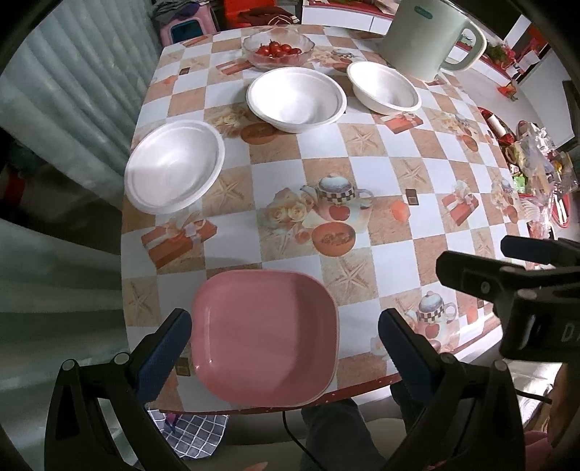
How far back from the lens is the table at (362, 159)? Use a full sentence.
The distance between the lens and the table at (362, 159) is 28.1 cm.
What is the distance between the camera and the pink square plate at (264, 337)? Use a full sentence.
From the lens, the pink square plate at (264, 337) is about 22.2 cm away.
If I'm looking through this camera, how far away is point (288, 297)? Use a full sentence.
Point (288, 297) is at a depth of 22.8 cm.
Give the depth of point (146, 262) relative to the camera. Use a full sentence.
In camera coordinates, point (146, 262) has a depth of 24.1 cm.
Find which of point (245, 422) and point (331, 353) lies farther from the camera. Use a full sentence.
Measured from the camera, the farther of point (245, 422) and point (331, 353) is point (245, 422).
